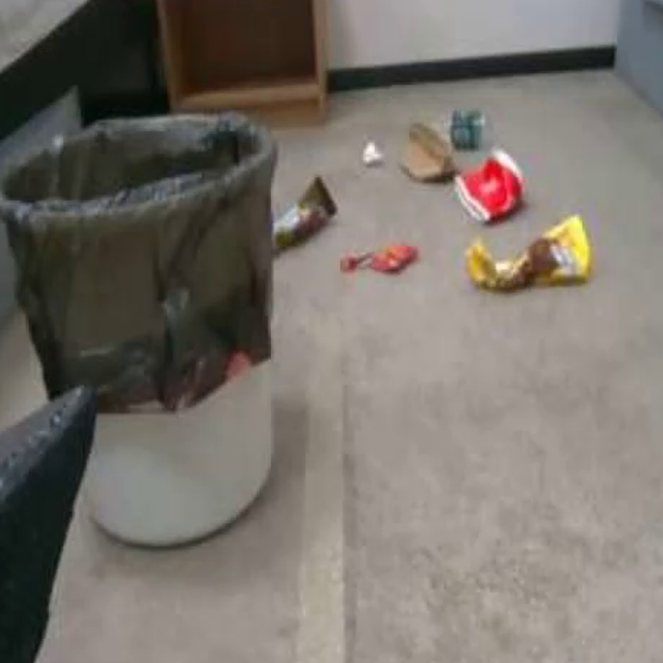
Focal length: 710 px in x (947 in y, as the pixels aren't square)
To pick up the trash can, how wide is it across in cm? 20.0
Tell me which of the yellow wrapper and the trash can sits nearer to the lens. trash can
